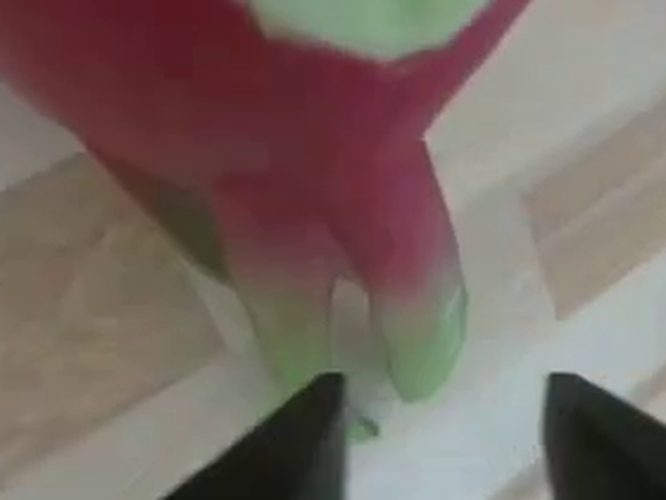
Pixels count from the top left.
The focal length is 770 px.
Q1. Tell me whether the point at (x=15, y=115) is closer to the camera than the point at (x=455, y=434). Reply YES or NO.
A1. YES

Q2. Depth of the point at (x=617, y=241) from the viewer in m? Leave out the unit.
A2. 0.193

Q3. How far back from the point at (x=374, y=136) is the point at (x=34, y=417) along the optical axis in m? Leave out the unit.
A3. 0.056

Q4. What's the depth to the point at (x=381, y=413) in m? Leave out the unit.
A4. 0.174

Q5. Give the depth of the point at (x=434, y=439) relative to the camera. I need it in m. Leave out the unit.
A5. 0.183

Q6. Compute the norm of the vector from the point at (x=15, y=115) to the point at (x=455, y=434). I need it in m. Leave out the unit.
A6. 0.119

